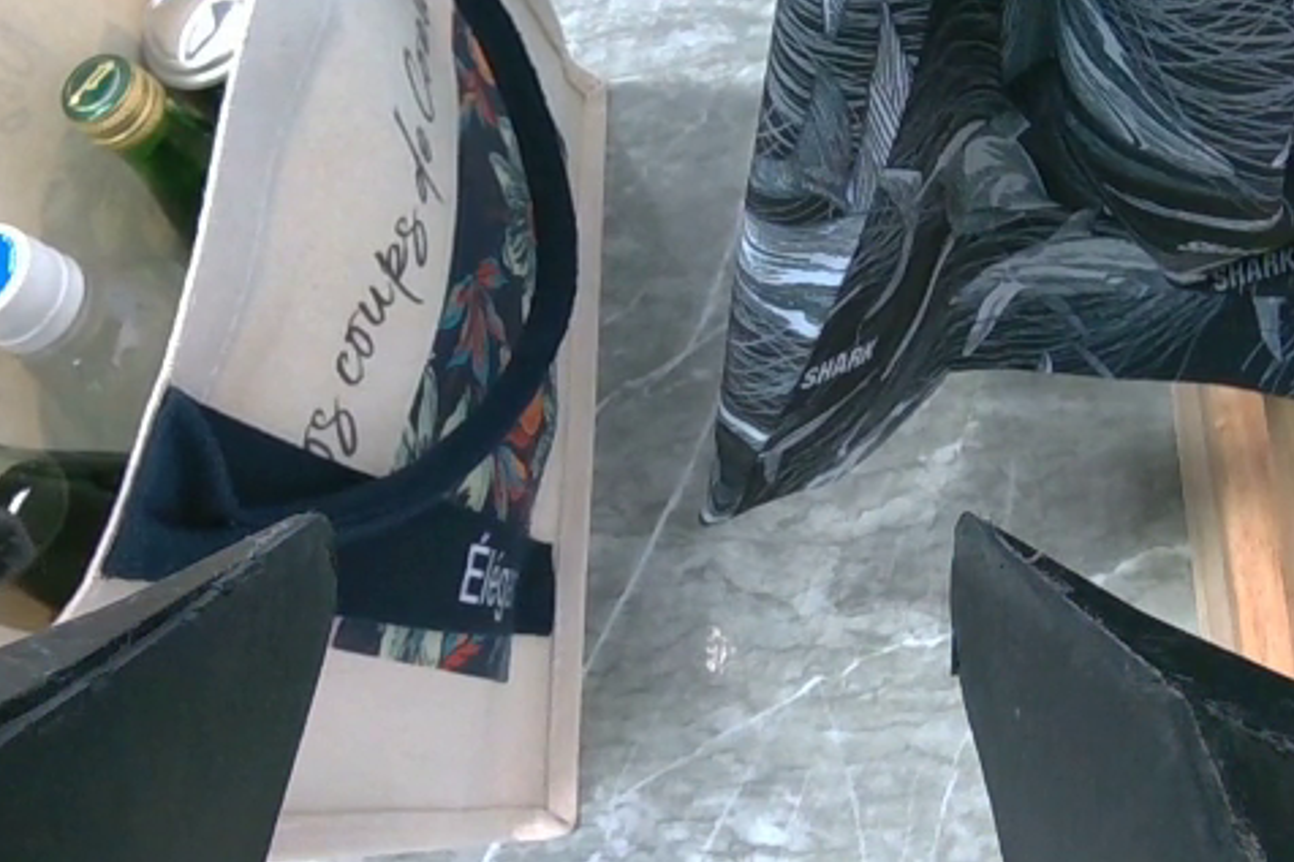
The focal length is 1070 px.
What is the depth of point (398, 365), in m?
0.290
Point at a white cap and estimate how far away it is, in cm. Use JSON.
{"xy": [9, 286], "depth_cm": 28.1}
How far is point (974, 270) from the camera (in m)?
0.351
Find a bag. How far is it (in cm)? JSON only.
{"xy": [384, 349], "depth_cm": 28.2}
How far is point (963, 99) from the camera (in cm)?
26.6
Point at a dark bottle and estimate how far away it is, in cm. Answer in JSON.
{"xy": [112, 96], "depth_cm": 32.6}
